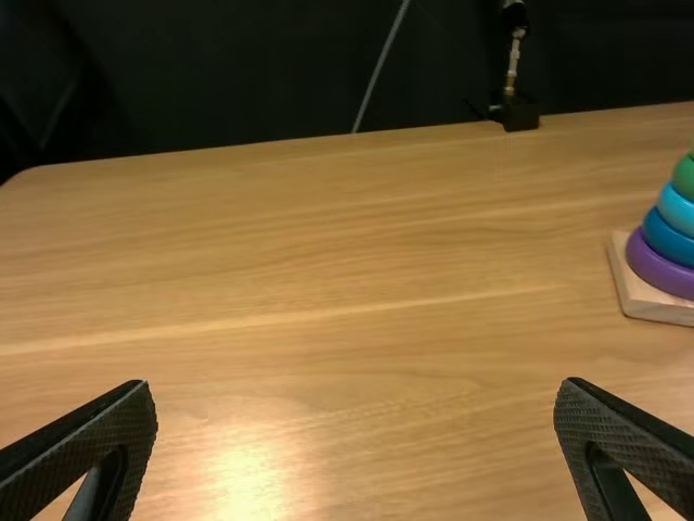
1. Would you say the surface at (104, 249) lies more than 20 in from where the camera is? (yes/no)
No
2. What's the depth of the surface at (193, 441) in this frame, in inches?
9.5 in
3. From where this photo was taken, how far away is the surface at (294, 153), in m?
0.556 m
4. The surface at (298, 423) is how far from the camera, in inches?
9.6 in
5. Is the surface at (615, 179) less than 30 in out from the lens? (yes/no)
Yes
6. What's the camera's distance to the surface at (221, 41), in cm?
58.8 cm
